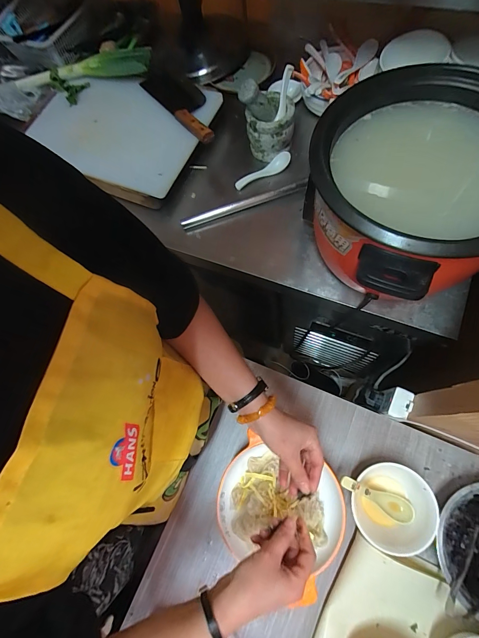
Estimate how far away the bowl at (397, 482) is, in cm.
49.0
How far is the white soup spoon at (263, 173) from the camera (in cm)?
72.8
